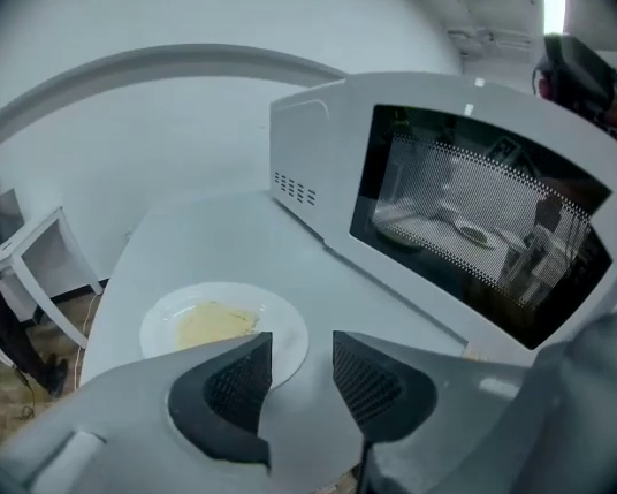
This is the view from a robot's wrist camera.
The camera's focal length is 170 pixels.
pixel (178, 298) camera depth:
6.6 inches
distance camera to pixel (291, 248):
11.3 inches
camera depth of pixel (397, 279):
7.7 inches
estimated 3D distance, pixel (318, 128) to pixel (397, 279):
9.4 inches
estimated 3D distance, pixel (408, 213) to pixel (307, 402):
8.0 inches
pixel (281, 278)/pixel (408, 213) farther from lens:
pixel (281, 278)
pixel (318, 128) z distance from camera:
9.0 inches
3D dist pixel (178, 298) to pixel (291, 248):
7.0 inches
